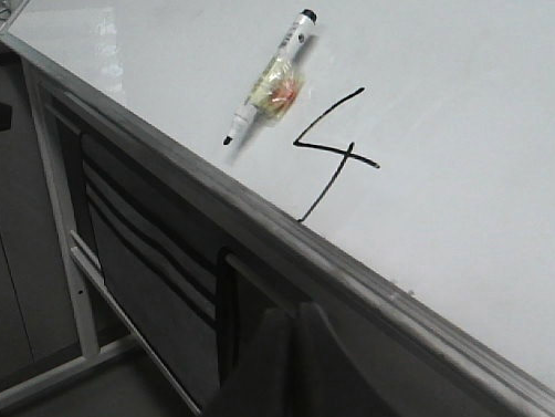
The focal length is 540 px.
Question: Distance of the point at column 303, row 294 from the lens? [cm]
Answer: Around 46.7 centimeters

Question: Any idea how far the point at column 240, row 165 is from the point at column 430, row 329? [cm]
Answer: Around 21.3 centimeters

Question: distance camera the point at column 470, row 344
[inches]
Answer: Around 11.1 inches

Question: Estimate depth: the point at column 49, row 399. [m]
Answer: Around 1.306 meters

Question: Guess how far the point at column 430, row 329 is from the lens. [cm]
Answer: Around 29.5 centimeters

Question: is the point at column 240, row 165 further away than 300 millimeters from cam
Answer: Yes

